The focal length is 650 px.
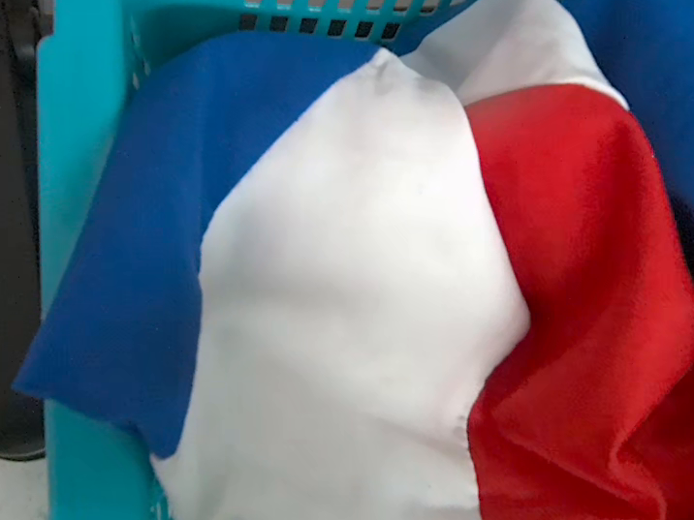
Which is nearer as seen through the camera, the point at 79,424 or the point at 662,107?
the point at 79,424

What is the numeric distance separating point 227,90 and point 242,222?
0.096 feet

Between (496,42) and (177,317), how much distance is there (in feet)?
0.362

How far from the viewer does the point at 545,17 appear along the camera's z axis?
17.1 centimetres

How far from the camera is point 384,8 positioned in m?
0.220

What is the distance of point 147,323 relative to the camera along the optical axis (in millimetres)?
123

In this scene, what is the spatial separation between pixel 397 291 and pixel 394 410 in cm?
2.8

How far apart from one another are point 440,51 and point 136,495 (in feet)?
0.453

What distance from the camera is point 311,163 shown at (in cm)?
15.7

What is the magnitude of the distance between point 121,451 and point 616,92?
13.6 cm

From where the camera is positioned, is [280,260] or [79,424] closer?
[79,424]

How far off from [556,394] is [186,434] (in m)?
0.090

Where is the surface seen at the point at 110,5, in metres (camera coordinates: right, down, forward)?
(-0.053, -0.055, 0.147)

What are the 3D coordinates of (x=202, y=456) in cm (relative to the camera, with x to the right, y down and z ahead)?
(-2.8, 3.6, 13.5)

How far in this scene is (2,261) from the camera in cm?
19.5

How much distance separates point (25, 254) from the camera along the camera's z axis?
196 millimetres

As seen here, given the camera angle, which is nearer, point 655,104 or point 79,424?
point 79,424

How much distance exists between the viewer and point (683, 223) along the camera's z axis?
15.2cm

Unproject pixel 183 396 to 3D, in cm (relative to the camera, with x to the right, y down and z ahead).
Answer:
(-3.0, 2.3, 12.4)

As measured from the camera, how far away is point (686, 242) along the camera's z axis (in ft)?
0.503

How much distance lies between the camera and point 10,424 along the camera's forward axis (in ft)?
0.651
